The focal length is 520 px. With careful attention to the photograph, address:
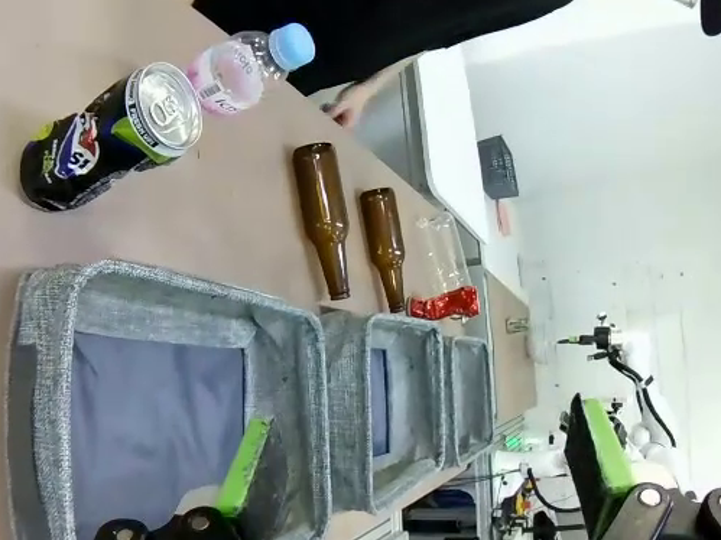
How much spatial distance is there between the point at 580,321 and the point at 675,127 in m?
1.43

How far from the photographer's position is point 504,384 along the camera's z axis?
2.05 metres

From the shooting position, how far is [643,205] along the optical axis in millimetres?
3185

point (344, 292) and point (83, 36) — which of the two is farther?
point (344, 292)

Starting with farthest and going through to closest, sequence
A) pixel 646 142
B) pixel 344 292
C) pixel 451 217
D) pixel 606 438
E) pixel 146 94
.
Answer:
1. pixel 646 142
2. pixel 451 217
3. pixel 344 292
4. pixel 146 94
5. pixel 606 438

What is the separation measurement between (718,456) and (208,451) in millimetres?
3511

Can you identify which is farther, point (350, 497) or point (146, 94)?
point (350, 497)

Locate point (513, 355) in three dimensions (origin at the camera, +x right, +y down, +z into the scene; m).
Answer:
(0.689, 0.381, 2.262)

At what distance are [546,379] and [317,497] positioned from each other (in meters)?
3.04

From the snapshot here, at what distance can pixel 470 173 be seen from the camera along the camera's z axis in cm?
160.4

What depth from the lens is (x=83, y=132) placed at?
0.908 feet

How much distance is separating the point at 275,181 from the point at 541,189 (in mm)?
3147

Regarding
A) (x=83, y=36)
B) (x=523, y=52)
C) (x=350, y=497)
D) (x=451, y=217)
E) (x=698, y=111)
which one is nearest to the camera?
(x=83, y=36)

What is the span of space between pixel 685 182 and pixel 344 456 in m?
3.47

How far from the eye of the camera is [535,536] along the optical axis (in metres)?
2.32

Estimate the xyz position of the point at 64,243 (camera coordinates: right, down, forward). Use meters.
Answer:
(-0.213, -0.020, 0.336)

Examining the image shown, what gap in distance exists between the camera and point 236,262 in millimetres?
516

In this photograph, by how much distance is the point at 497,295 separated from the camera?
2125mm

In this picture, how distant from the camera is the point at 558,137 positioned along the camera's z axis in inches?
103.11

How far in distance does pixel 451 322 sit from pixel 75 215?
91.7cm

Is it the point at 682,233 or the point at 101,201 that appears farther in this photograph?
the point at 682,233

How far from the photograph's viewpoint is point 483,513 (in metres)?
1.89

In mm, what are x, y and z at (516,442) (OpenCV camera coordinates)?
(772, 839, 2399)
